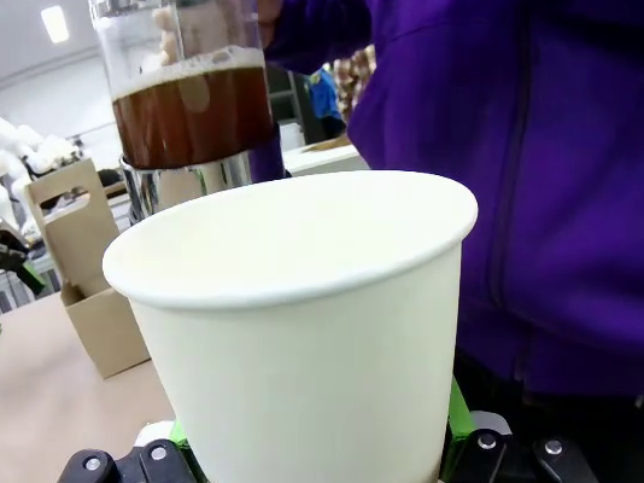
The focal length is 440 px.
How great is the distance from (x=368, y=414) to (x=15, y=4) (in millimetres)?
3945

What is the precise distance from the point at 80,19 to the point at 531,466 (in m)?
4.962

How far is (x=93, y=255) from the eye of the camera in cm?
48.7

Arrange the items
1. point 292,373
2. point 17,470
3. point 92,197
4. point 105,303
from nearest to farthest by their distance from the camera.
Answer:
point 292,373, point 17,470, point 105,303, point 92,197

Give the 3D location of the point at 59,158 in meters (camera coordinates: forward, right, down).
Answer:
(1.895, -1.301, -0.433)

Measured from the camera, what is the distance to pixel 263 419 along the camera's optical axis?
7.1 cm

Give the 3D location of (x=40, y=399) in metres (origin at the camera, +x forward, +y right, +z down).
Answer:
(0.393, -0.312, 0.172)

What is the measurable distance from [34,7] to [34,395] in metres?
3.831

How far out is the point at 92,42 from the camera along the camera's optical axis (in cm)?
469.5

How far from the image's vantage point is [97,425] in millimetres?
338

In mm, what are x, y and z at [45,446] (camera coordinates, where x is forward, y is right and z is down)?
(314, -253, 185)

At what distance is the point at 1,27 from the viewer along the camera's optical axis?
2.791 metres

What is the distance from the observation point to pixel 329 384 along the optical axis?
0.068 metres

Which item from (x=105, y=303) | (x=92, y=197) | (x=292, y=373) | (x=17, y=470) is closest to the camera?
(x=292, y=373)

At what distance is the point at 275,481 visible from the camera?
3.06 inches

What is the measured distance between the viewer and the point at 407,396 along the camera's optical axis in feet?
0.248

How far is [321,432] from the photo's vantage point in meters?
0.072

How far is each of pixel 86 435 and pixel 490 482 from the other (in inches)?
14.46

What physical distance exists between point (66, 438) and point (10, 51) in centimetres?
501.3

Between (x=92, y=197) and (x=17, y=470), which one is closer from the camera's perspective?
(x=17, y=470)

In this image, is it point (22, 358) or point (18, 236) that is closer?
point (18, 236)

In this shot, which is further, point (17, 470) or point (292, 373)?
point (17, 470)

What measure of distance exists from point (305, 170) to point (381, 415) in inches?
58.78
